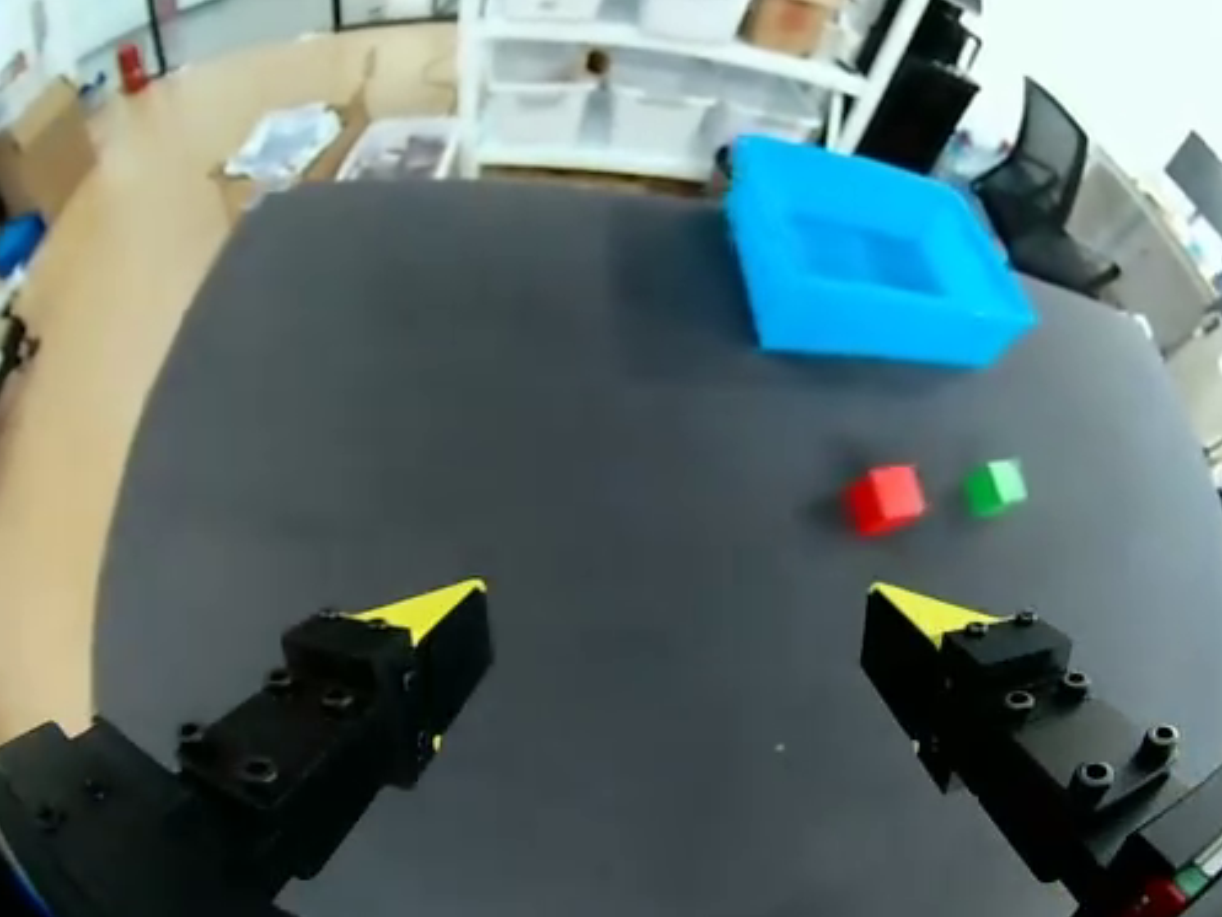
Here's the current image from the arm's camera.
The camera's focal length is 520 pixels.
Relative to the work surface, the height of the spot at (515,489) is 0.0 cm.
